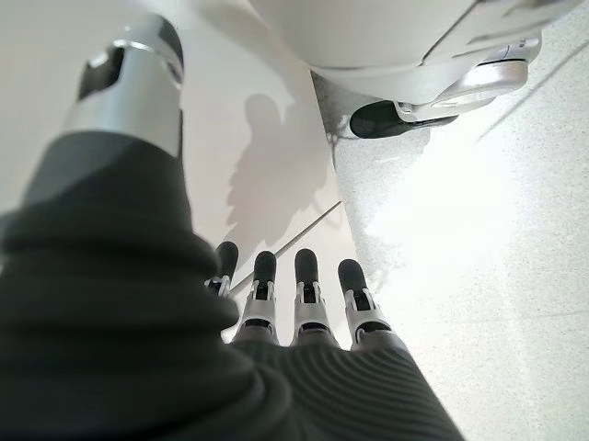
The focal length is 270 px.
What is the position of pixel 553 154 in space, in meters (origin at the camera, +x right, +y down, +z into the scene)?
(0.496, -0.119, 0.465)

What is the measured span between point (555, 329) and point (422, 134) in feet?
1.44

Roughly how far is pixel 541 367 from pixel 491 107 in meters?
0.50

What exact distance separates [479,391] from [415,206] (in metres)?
0.41

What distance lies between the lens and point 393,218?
588mm

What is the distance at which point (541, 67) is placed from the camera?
45.4 centimetres

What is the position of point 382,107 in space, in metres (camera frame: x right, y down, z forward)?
(0.206, -0.213, 0.503)

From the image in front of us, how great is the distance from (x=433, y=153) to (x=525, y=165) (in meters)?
0.15

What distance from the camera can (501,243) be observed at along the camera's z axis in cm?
51.5

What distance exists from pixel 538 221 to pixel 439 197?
166 millimetres

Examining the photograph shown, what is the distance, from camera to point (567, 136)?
45.2cm

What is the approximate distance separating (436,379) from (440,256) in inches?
10.76

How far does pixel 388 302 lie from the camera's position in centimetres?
61.2

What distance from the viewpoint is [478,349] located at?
1.798 feet

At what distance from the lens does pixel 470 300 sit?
0.55 m

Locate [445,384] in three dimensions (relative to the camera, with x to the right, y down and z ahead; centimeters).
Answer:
(37.7, 34.9, 58.0)

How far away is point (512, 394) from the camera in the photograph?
0.53 meters

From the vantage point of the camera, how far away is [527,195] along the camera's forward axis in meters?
0.49
